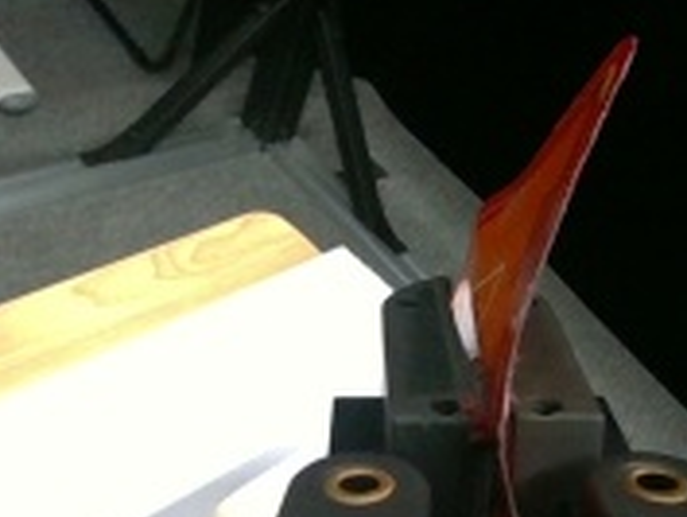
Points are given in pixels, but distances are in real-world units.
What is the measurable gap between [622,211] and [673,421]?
1.173 feet

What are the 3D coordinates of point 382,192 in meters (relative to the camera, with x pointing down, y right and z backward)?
(-0.127, 0.079, -1.674)

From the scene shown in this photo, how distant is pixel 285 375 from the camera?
1.617 feet

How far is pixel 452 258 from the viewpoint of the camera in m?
1.587

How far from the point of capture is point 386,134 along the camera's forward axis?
1.740 meters

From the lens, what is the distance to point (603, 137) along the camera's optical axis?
133.8 centimetres

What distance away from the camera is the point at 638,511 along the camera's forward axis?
0.068 metres

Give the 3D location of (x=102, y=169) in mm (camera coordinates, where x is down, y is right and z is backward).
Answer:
(-149, -407, -1472)

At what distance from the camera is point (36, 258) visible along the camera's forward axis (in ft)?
4.279

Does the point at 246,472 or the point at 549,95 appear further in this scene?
the point at 549,95

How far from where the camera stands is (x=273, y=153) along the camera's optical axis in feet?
5.440

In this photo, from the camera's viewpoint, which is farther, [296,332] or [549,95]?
[549,95]

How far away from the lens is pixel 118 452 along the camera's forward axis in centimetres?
42.6

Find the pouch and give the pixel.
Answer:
(529,227)

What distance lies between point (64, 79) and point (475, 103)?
29.99 inches

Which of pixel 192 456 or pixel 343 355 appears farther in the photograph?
pixel 343 355

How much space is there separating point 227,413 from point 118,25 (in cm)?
147.5
